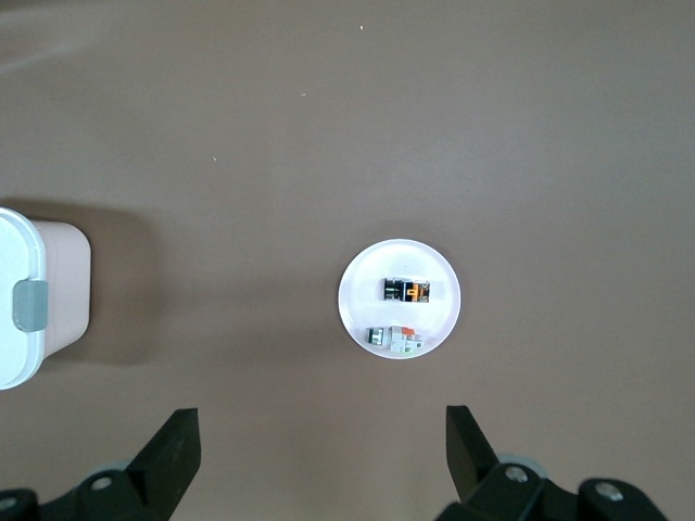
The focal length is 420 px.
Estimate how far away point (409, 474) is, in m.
0.683
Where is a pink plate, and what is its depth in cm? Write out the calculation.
Pixel: (401, 275)
Edge pixels: (338, 299), (460, 299)
Apparent span = 460 - 338 = 122 px
Actual span ≈ 18.8 cm
Depth = focal length * actual span / apparent span = 420 * 18.8 / 122 = 64.7 cm
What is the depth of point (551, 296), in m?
0.643
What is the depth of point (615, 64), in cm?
60.5
